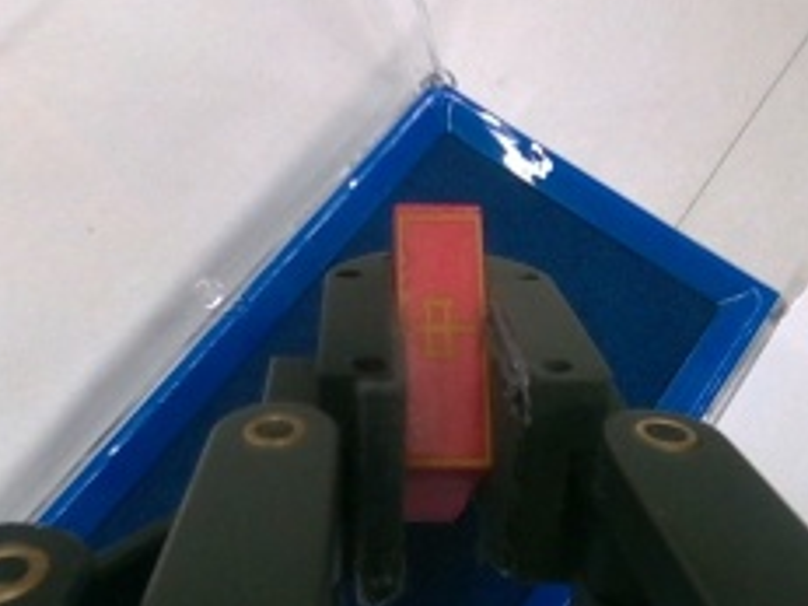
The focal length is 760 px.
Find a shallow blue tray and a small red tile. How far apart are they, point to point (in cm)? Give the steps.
Shallow blue tray: at (669, 303), depth ≈ 14.7 cm
Small red tile: at (442, 324), depth ≈ 10.2 cm
Gap across the image ≈ 4.9 cm
Depth gap = 14.7 − 10.2 = 4.5 cm
Total distance = √(gap across the image² + depth gap²) = √(4.9² + 4.5²) = 6.7 cm
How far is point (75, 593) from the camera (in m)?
0.062
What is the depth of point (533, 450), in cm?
8.5
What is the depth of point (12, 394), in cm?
15.5
